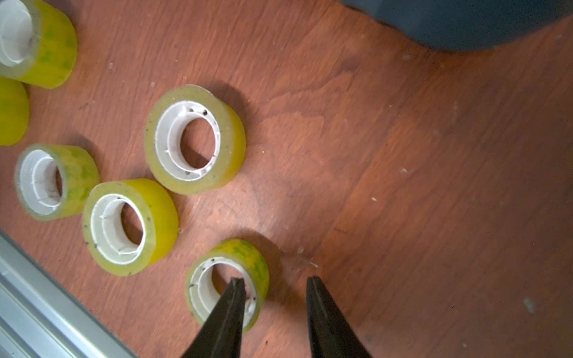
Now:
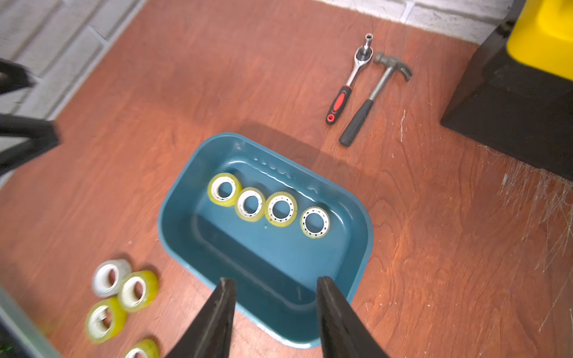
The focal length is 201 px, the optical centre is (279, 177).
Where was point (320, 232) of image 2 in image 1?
out of view
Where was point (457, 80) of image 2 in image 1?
out of view
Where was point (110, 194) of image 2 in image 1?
out of view
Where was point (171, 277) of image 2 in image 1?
[101, 11]
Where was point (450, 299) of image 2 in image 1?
out of view
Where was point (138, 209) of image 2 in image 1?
out of view
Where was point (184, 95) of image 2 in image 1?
out of view
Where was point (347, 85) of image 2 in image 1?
out of view
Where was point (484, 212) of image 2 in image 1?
out of view
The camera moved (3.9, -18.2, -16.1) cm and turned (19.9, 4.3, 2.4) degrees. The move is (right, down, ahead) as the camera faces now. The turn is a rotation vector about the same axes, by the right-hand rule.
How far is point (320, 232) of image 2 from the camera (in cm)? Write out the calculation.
Same point in image 1: out of view, so can't triangulate
Estimated depth ~ 27.5 cm
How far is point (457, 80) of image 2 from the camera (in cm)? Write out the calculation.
Same point in image 1: out of view, so can't triangulate
Estimated depth ~ 32.2 cm
